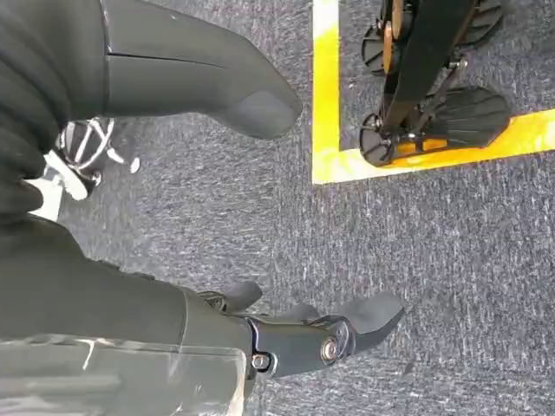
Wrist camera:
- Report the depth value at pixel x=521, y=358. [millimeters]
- 506 millimeters.
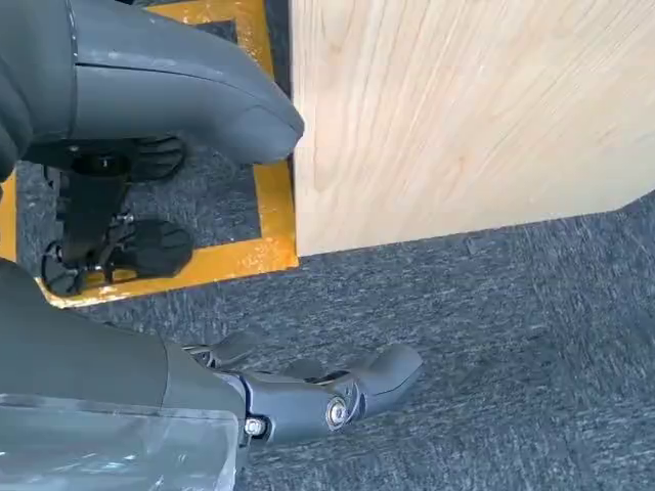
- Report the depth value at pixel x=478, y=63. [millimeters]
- 345 millimeters.
